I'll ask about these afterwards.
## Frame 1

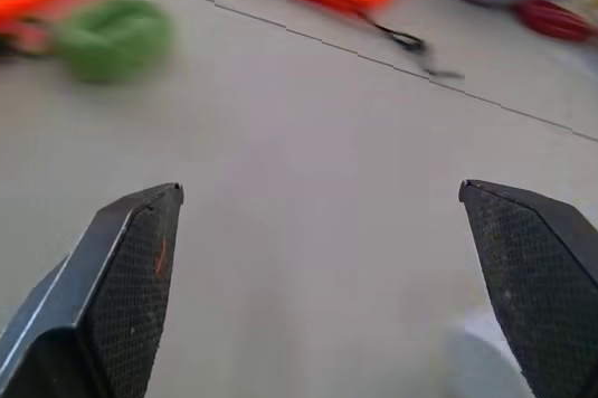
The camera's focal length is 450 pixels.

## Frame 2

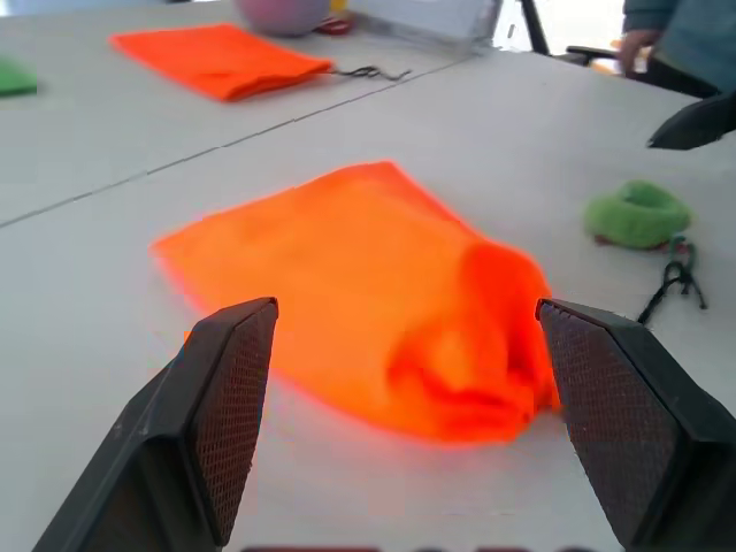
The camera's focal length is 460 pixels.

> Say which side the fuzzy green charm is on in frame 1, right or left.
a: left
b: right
a
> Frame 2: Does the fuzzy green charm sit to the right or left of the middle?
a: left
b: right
b
